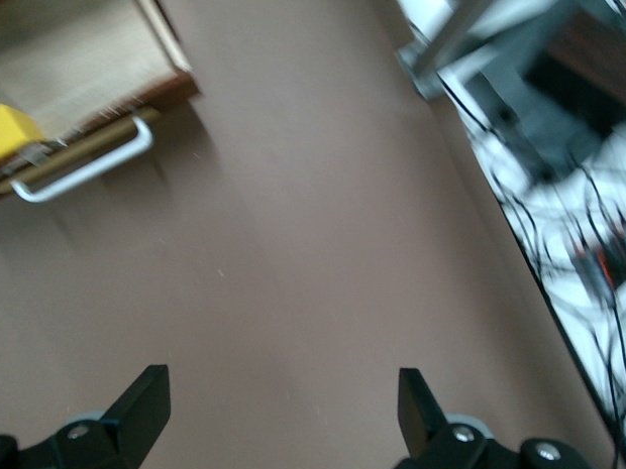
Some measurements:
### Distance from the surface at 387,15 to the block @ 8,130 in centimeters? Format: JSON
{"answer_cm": 56.2}

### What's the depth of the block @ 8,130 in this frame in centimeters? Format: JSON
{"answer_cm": 43.2}

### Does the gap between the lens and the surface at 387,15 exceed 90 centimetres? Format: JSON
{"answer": false}

